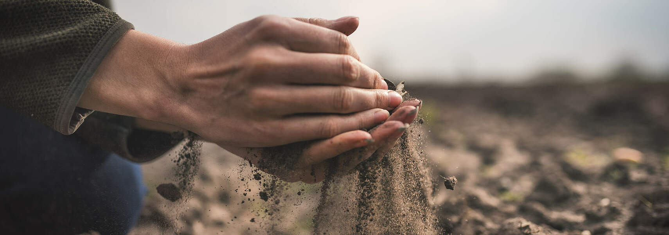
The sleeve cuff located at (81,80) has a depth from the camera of 277 mm.
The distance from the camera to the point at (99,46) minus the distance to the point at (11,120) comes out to -119 mm.
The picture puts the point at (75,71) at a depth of 276 mm.
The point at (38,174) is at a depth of 406 mm.
